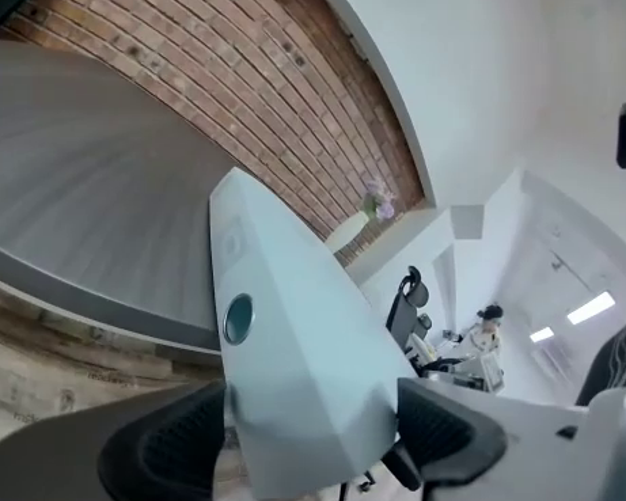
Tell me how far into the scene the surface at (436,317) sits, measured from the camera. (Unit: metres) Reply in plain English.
The distance between the camera and the surface at (436,317) comes out to 3.262 metres.

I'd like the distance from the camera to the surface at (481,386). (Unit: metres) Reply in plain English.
The surface at (481,386) is at a depth of 0.192 metres.

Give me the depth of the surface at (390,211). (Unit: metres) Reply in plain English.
Measured from the camera, the surface at (390,211) is 0.739 metres away.

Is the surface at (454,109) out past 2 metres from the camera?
no

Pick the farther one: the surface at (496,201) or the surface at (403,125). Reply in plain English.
Seen from the camera, of the surface at (496,201) and the surface at (403,125) the further one is the surface at (496,201).

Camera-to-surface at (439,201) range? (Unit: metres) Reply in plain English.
The distance from the camera to the surface at (439,201) is 1.181 metres.

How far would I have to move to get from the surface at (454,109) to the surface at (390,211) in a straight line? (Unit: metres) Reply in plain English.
The estimated distance from the surface at (390,211) to the surface at (454,109) is 0.714 metres.

